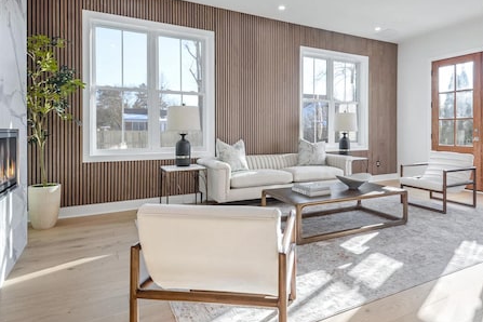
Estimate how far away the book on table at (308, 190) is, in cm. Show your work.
Edge pixels: (292, 190), (330, 188)
True span ≈ 38.8 cm
Span in pixels = √((330 − 292)² + (190 − 188)²) = 38 px
Focal length ≈ 320 px
Distance from the camera = focal length × true span / span in pixels = 320 × 38.8 / 38 = 326.7 cm
